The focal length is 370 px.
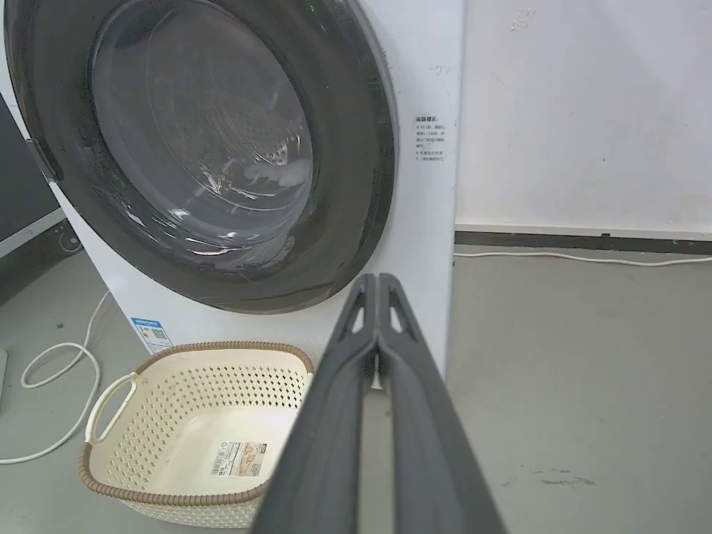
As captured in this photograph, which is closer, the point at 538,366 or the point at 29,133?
the point at 29,133

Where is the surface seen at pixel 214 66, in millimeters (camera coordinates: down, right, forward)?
(-232, -163, 417)

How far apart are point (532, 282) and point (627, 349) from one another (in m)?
0.253

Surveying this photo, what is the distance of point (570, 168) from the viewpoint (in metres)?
0.853

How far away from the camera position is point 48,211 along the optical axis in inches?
44.45

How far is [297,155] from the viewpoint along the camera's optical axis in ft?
1.443

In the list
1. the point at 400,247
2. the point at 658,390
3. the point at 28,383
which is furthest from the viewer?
the point at 28,383

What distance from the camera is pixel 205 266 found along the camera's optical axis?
1.702 feet

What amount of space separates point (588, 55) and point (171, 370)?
1.013 metres

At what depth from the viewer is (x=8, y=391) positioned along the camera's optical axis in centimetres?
78.4

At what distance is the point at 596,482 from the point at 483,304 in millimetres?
405

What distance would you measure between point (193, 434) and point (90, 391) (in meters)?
0.290

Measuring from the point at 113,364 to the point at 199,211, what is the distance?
1.647 feet

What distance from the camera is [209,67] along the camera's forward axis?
0.419 m

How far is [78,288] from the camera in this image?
1096 millimetres

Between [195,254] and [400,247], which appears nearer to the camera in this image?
[400,247]

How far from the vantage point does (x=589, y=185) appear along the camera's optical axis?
86.3cm

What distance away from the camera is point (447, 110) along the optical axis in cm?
35.2

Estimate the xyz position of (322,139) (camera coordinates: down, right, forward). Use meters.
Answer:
(-0.130, -0.034, 0.368)

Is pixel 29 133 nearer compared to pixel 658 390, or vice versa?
pixel 29 133

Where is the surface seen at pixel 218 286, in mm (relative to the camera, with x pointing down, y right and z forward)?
(28, -198, 528)

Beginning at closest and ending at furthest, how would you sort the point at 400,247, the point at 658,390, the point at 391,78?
the point at 391,78 < the point at 400,247 < the point at 658,390

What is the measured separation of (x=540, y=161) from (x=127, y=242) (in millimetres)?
877
